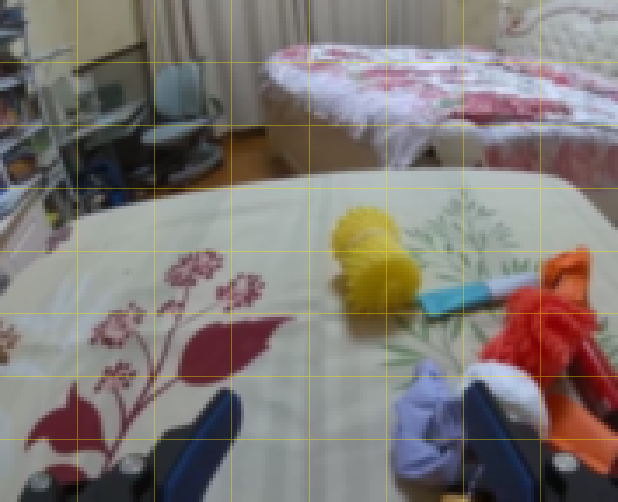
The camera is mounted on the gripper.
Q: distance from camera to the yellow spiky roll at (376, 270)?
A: 0.213 m
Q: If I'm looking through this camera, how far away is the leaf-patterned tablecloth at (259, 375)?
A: 0.205 m
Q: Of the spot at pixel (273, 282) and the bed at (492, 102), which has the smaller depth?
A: The spot at pixel (273, 282)
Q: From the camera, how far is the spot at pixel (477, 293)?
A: 0.223 m
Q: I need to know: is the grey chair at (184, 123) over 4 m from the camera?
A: No
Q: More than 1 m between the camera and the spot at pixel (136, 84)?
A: Yes
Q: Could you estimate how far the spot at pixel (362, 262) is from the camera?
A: 0.219 m
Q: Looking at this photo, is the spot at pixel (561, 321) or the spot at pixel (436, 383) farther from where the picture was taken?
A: The spot at pixel (436, 383)
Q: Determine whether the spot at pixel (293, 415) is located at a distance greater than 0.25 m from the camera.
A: No
